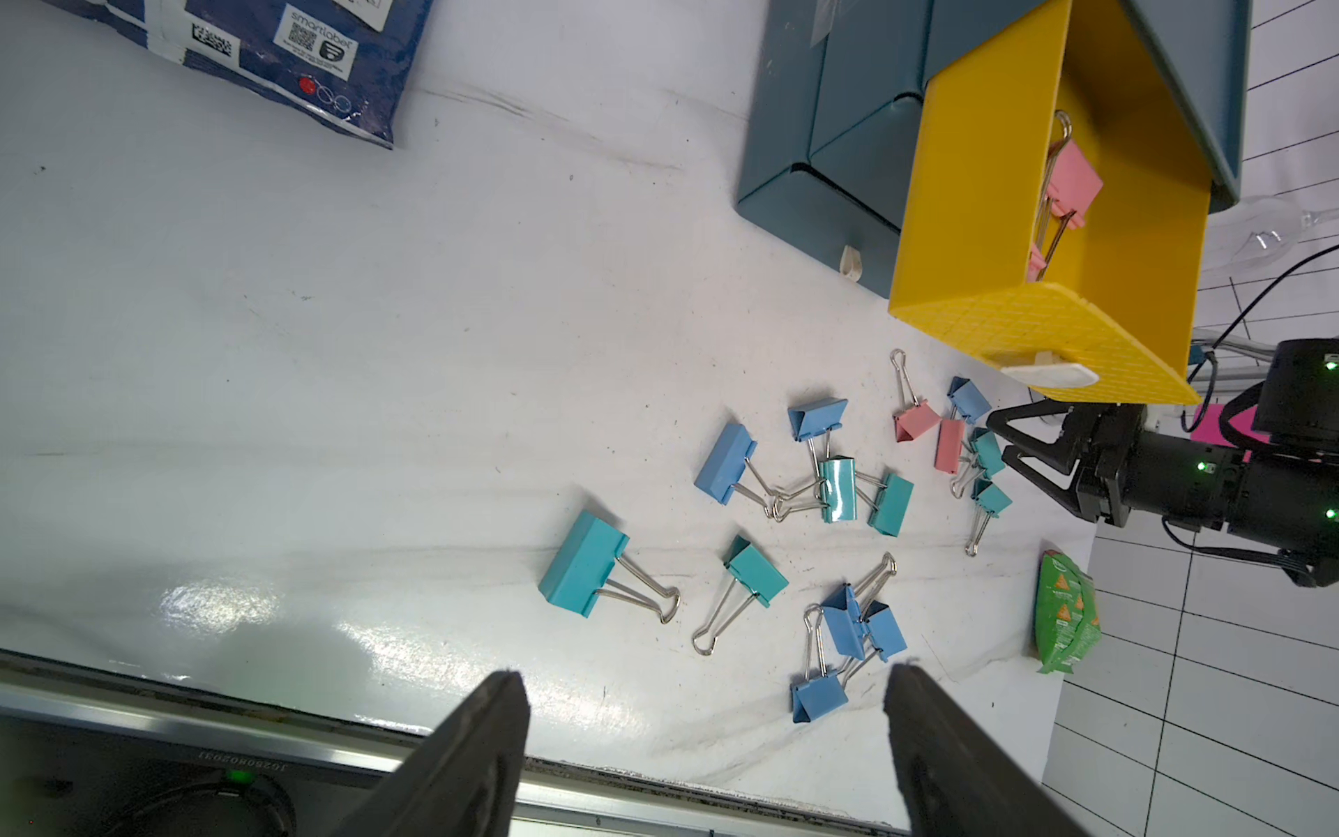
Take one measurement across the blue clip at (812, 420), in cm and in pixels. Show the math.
Real span ≈ 4.6 cm
Edge pixels: (792, 426), (843, 412)
Span in pixels = √((843 - 792)² + (426 - 412)²) = 53 px
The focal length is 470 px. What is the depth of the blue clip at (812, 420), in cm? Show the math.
Depth = focal length × real span / span in pixels = 470 × 4.6 / 53 = 40.8 cm
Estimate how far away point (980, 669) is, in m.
0.55
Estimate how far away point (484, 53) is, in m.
0.26
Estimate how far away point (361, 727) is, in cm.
24.0
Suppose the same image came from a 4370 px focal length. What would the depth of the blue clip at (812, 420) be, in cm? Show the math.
Depth = focal length × real span / span in pixels = 4370 × 4.6 / 53 = 379.3 cm
